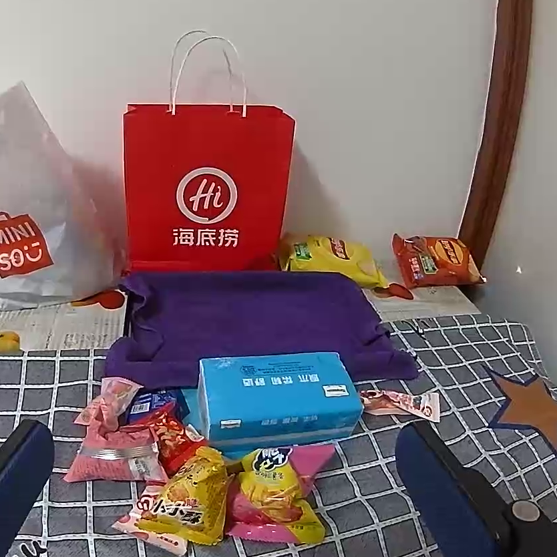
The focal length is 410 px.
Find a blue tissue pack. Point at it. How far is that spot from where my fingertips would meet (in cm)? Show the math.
Where the fingertips would meet: pixel (224, 413), depth ≈ 13.1 cm
Blue tissue pack: pixel (257, 401), depth ≈ 37.6 cm
Ahead = object depth - fingertip depth = 37.6 - 13.1 = 24.5 cm
Right of the fingertips ≈ 3.0 cm
Down from the fingertips ≈ 5.4 cm
Total distance = √(ahead² + right² + down²) = √(24.5² + 3.0² + 5.4²) = 25.3 cm
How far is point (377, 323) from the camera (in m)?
0.513
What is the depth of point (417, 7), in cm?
51.9
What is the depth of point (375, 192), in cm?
71.2
